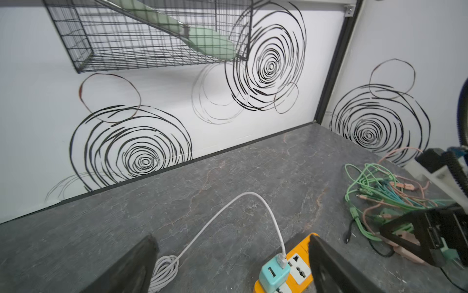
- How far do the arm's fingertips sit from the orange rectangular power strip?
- 275 millimeters
